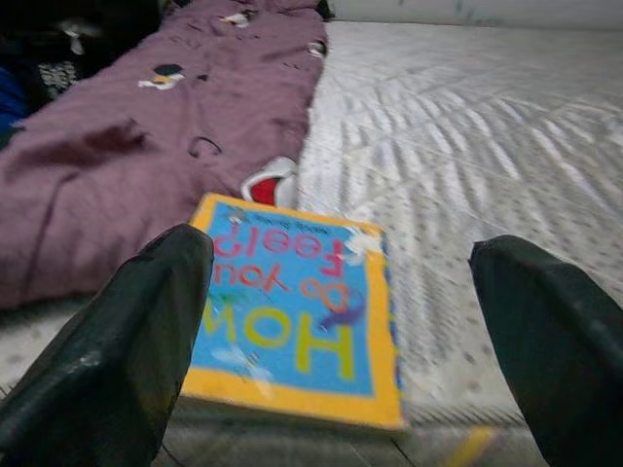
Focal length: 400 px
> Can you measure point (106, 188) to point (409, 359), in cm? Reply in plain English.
Just about 25.4 centimeters.
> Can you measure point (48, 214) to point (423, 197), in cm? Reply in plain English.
Just about 34.3 centimeters.
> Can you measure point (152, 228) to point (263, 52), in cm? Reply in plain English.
Just about 61.4 centimeters.
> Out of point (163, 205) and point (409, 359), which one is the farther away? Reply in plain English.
point (163, 205)
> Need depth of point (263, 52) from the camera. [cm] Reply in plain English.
79.9 centimeters, roughly.
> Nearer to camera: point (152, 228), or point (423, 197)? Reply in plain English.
Point (152, 228) is closer to the camera.
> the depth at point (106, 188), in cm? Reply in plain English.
30.2 centimeters.
